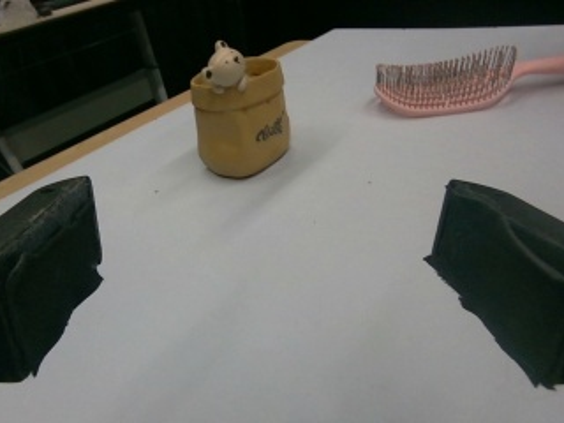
Q: How wide is the pot near (240,120), for grasping purposes?
A: 7.4 cm
Q: From where the camera stands, is the pot near (240,120) or the brush near (448,80) closer?
A: The pot
